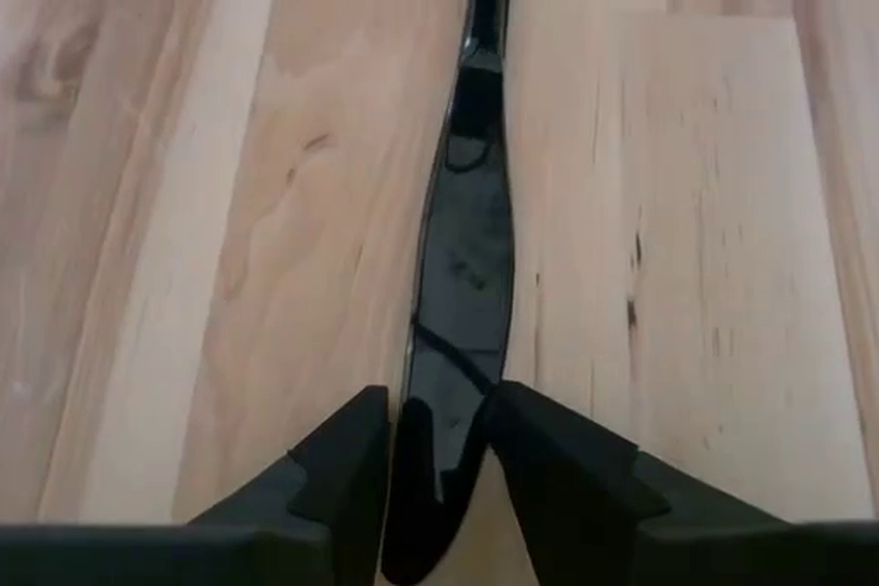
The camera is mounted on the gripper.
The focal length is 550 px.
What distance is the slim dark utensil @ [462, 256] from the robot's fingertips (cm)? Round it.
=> 3 centimetres
